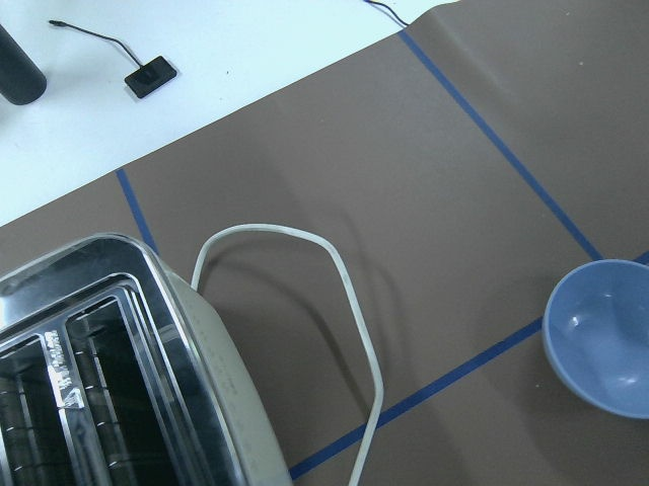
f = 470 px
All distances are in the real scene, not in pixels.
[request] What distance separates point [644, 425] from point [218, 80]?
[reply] 61.7cm
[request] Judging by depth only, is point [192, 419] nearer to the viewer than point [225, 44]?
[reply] yes
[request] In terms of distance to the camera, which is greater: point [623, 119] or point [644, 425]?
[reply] point [623, 119]
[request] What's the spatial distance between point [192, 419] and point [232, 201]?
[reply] 30.2cm
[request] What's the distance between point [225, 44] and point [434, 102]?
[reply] 31.0cm
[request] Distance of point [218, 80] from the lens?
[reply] 63.6cm
